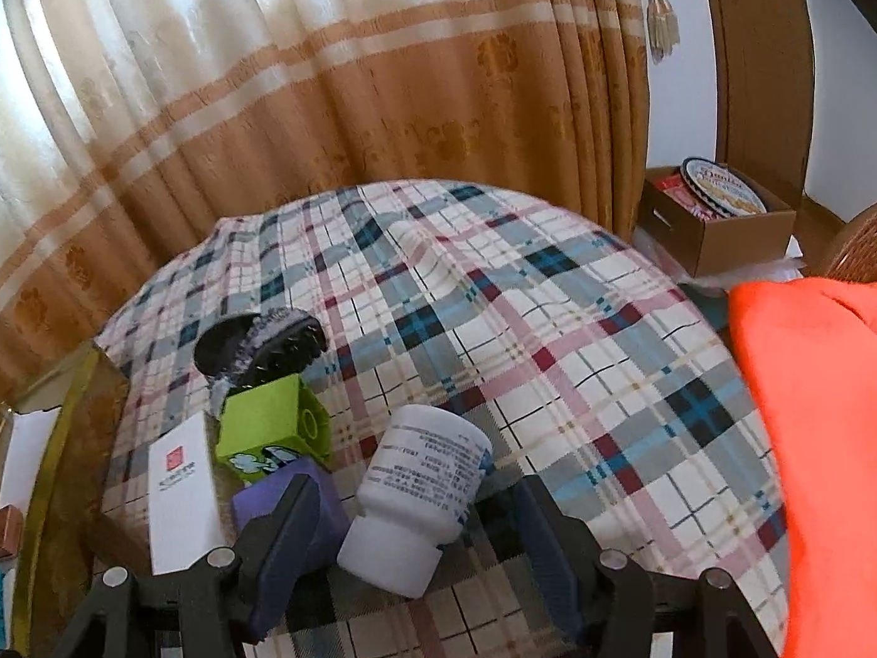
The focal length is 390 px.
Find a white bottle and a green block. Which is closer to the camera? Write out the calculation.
White bottle: pixel (420, 495), depth ≈ 10.5 cm
Green block: pixel (275, 429), depth ≈ 13.8 cm
Compare the depths: 10.5 < 13.8
Closer to the camera: white bottle
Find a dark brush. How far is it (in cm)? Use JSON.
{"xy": [263, 351], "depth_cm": 17.8}
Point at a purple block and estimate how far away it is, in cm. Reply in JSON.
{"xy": [328, 523], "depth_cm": 12.3}
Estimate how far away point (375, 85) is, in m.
0.434
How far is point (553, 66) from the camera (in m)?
0.424
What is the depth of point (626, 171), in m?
0.572
